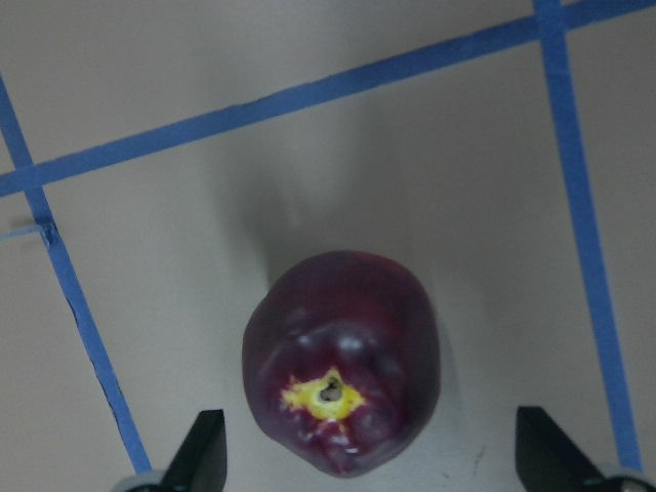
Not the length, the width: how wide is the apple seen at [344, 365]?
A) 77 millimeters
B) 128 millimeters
A

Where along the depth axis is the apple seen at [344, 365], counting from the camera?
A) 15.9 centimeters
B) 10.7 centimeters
A

